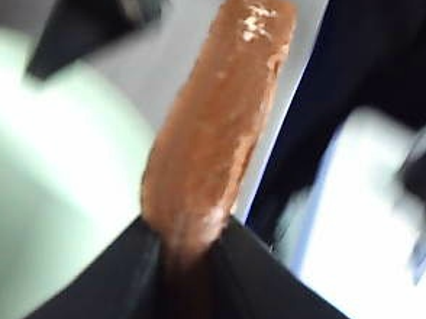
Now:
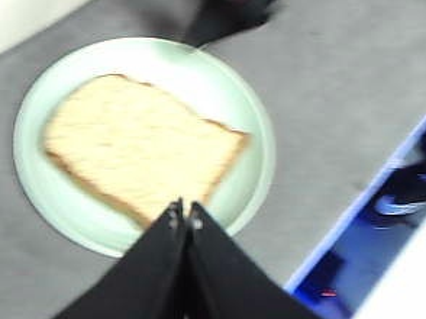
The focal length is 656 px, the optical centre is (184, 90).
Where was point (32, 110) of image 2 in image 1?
out of view
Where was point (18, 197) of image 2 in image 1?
out of view
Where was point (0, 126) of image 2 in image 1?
out of view
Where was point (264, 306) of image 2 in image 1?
on the gripper
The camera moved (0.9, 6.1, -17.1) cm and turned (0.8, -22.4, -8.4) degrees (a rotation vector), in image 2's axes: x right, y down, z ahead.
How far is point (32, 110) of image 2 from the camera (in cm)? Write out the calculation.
Match in image 1: out of view, so can't triangulate
Depth by eye: about 53.9 cm
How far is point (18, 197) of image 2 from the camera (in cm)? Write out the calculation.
Match in image 1: out of view, so can't triangulate
Depth by eye: about 50.9 cm
